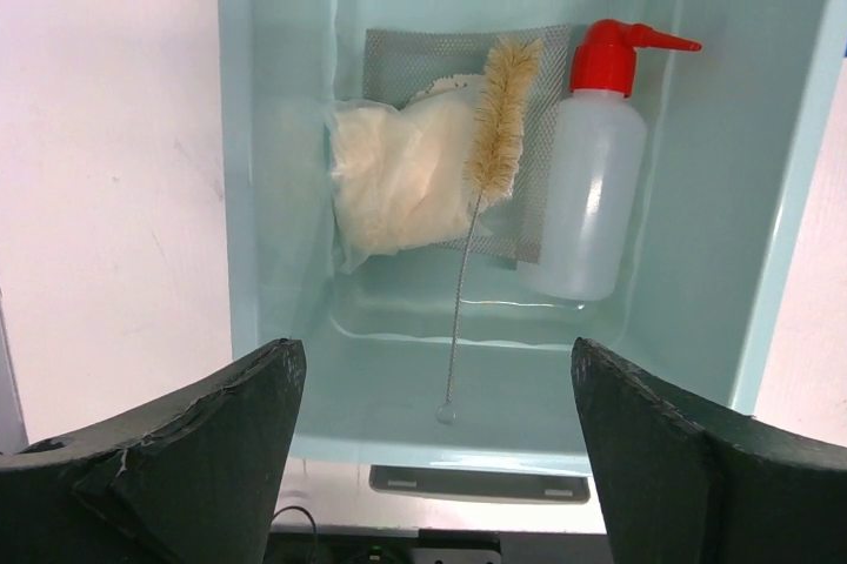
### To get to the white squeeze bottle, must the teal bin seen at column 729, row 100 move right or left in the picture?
Left.

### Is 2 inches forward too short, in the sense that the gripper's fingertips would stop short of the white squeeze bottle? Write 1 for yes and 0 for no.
1

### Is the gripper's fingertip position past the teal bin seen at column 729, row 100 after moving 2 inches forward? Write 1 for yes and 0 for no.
0

